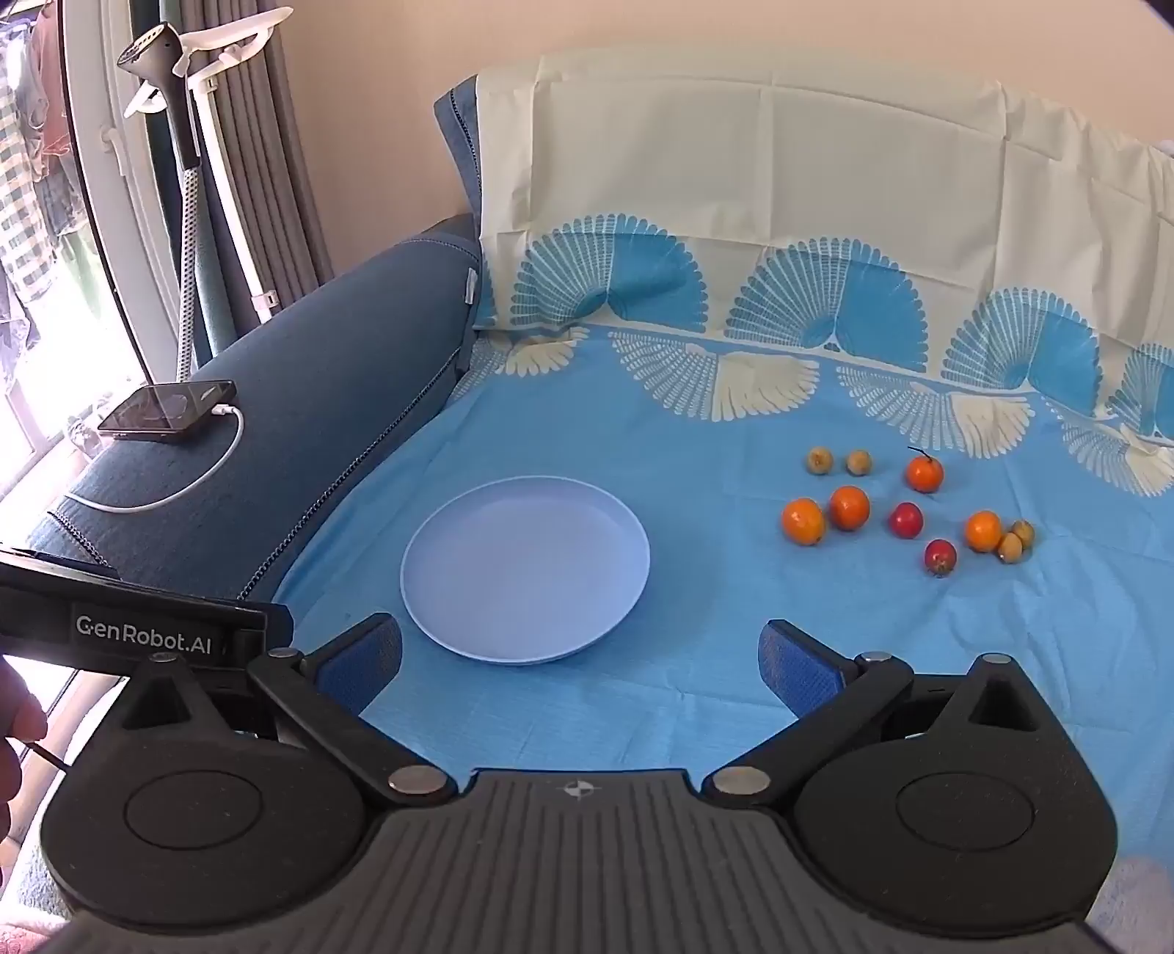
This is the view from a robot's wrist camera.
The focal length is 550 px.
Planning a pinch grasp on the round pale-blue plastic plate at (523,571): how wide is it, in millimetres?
192 millimeters

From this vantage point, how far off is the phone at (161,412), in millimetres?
368 millimeters

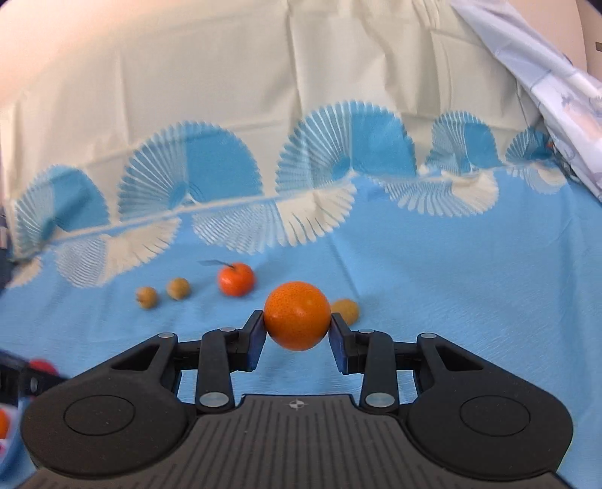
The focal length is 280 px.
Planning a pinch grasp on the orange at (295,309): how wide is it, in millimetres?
31 millimeters

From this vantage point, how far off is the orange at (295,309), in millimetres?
122 millimeters

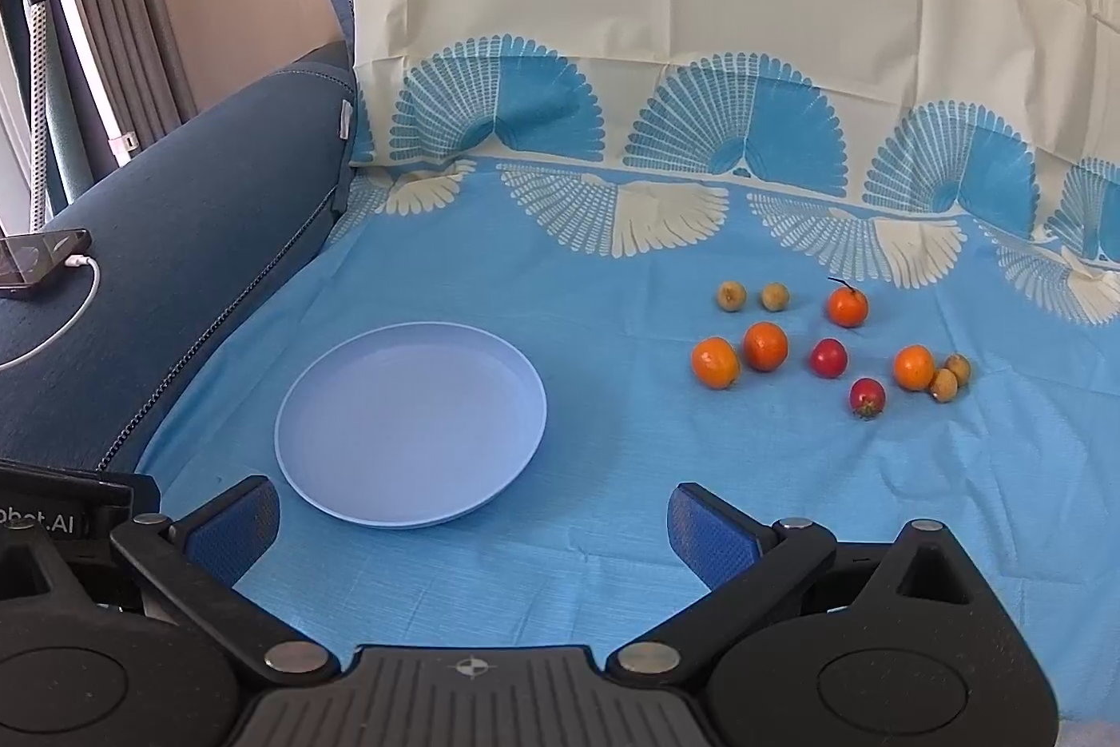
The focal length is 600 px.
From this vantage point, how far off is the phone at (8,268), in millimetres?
364 millimeters

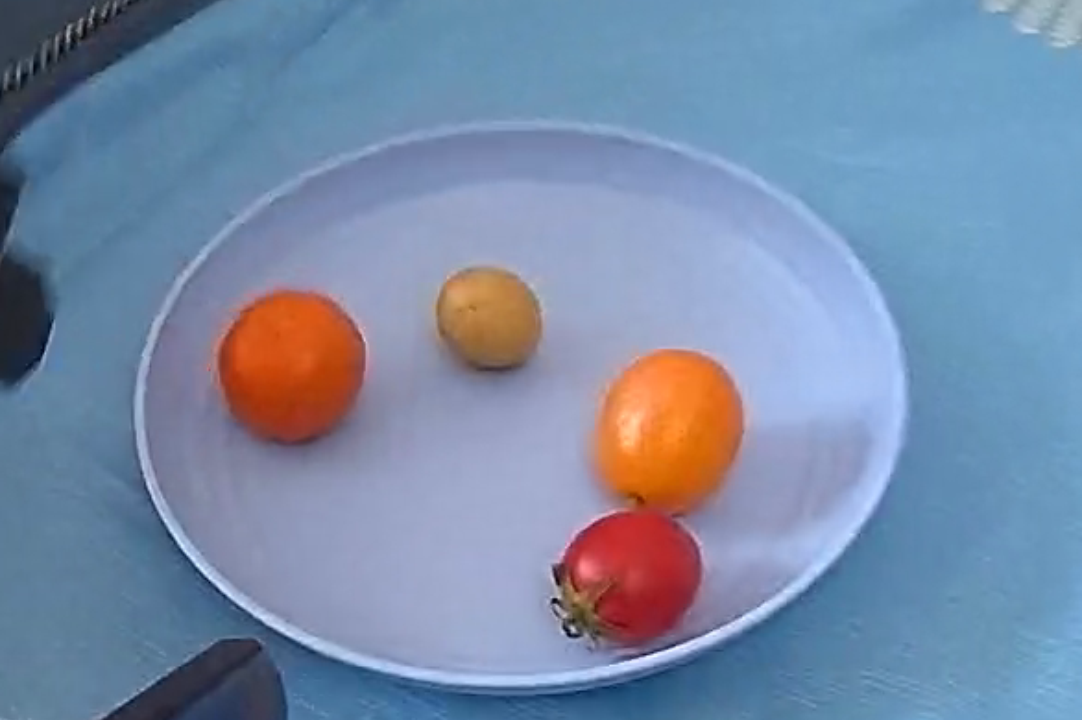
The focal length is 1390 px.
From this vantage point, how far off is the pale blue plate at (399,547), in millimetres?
322 millimeters

